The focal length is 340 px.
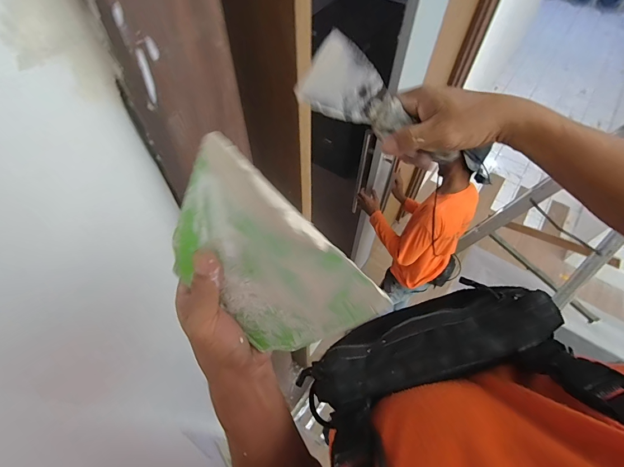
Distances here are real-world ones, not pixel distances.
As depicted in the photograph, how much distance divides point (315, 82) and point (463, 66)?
171.1 cm

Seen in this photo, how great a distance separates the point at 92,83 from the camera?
28.9 cm

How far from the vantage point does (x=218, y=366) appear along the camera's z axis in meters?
0.286

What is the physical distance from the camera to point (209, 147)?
236 mm

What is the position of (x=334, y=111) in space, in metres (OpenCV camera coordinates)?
(0.022, -0.121, 0.334)

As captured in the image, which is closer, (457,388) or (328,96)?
(457,388)

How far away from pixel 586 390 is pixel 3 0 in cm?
46.1

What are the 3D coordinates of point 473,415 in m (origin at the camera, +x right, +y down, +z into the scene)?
(0.116, 0.131, 0.243)

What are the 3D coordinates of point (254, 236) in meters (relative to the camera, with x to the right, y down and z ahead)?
(-0.043, 0.002, 0.253)

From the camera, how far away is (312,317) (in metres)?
0.265

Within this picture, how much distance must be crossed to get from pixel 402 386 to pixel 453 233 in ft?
4.018

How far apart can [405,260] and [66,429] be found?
1.335m

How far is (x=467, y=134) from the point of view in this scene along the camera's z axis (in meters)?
0.324

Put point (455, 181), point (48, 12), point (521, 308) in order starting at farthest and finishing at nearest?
point (455, 181)
point (521, 308)
point (48, 12)

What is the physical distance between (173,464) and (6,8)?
1.607 ft

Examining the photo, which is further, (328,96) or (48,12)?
(328,96)

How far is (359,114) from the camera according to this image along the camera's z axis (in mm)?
341

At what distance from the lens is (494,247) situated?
101.13 inches

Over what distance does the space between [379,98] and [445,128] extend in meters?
0.070

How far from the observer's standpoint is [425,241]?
1409 millimetres

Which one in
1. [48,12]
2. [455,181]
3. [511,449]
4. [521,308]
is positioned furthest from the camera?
[455,181]

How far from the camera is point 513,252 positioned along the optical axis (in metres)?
2.434

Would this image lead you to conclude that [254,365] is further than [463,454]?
Yes
